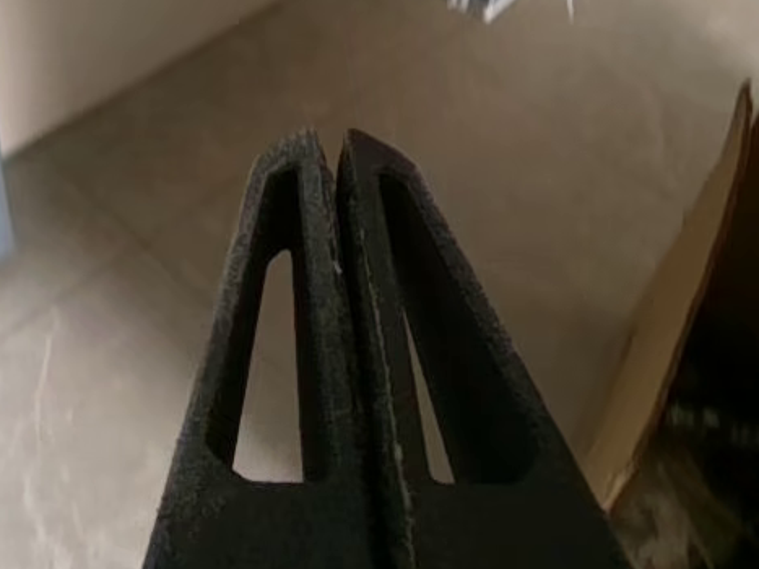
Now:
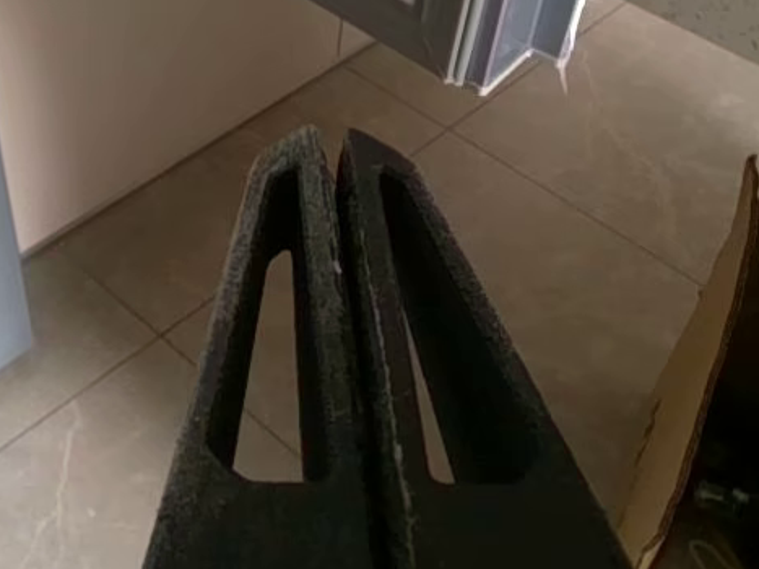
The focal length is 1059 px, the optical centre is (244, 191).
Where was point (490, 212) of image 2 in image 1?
[477, 128]
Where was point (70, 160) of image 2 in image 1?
[54, 62]
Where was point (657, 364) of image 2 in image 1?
[636, 287]
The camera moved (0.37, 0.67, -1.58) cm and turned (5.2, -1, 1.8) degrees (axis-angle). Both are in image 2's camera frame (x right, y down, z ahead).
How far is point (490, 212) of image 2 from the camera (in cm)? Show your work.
Same point in image 1: (477, 128)
Lens distortion: small
Corrected for the turn = (477, 128) rotated by (-5.2, 1, -1.8) degrees = (495, 217)
Shift in x = 495 - 490 = 5 px, too small to triangulate
Estimated depth ~ 155.8 cm
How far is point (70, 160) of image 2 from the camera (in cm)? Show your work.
Same point in image 1: (54, 62)
Lens distortion: small
Corrected for the turn = (54, 62) rotated by (-5.2, 1, -1.8) degrees = (72, 165)
Shift in y = 165 - 160 = 5 px, too small to triangulate
Estimated depth ~ 131.0 cm
